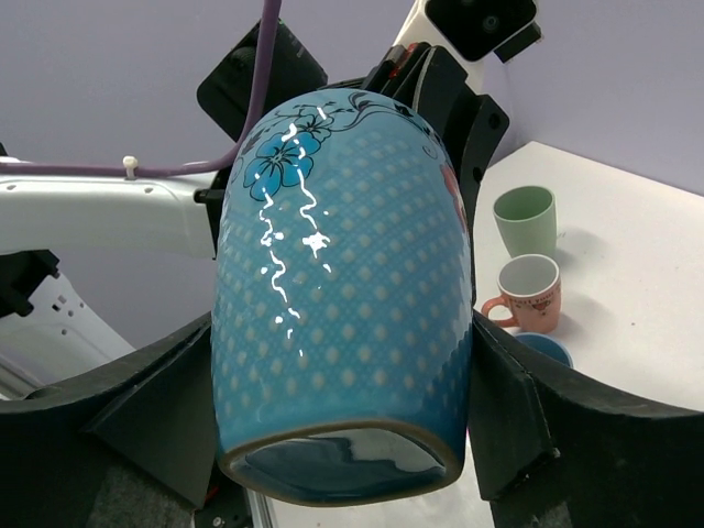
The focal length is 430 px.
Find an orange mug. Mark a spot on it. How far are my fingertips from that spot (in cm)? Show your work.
Where the fingertips would meet: pixel (345, 315), depth ≈ 14.9 cm
Orange mug: pixel (529, 281), depth ≈ 51.7 cm
Forward = object depth - fingertip depth = 51.7 - 14.9 = 36.8 cm
Right of the fingertips ≈ 20.8 cm
Down from the fingertips ≈ 0.5 cm
Straight-line distance = √(forward² + right² + down²) = √(36.8² + 20.8² + 0.5²) = 42.3 cm
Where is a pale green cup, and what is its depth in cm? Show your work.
Position in the image: (534, 233)
Opposite edges: (496, 221), (556, 221)
Span in the image = 556 - 496 = 60 px
Physical span ≈ 7.6 cm
Depth = focal length × physical span / span in the image = 430 × 7.6 / 60 = 54.5 cm
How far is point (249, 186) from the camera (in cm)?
11.3
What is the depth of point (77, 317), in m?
0.407
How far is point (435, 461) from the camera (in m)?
0.095
